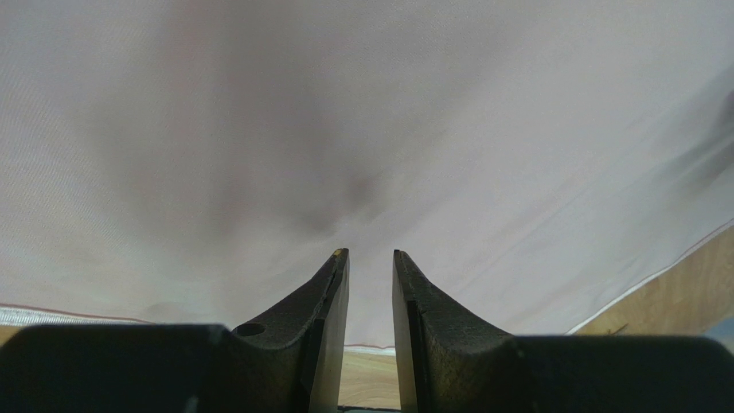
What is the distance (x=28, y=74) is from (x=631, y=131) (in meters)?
0.232

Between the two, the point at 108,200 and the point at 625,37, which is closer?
the point at 108,200

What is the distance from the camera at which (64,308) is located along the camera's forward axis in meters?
0.138

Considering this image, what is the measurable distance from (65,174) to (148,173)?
0.021 meters

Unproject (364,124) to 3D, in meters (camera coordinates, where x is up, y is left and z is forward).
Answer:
(0.030, 0.003, 0.128)

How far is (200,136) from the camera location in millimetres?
112

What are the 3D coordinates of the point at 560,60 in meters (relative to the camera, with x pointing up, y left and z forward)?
(0.056, -0.070, 0.138)

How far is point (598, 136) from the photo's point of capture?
177 millimetres

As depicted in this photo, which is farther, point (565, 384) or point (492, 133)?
point (492, 133)

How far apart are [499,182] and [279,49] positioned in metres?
0.118

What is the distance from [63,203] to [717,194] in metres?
0.387

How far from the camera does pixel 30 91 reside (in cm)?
8.9

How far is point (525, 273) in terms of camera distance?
254mm

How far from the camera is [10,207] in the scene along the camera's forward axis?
4.17 inches

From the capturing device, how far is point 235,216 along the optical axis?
13.6 centimetres

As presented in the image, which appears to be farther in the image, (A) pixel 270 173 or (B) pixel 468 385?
(A) pixel 270 173

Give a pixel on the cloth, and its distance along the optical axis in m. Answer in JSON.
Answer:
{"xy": [345, 129], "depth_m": 0.127}

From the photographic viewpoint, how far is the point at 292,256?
16.2 cm
